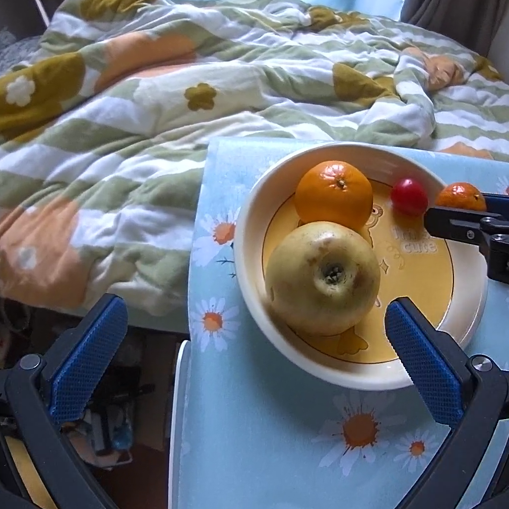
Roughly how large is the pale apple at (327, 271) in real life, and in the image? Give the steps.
Physical size ≈ 6.6 cm
Opposite edges: (286, 323), (359, 234)
Size in the image = √((359 − 286)² + (323 − 234)²) = 115 px
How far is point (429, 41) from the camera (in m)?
0.914
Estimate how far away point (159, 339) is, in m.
0.647
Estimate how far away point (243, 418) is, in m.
0.166
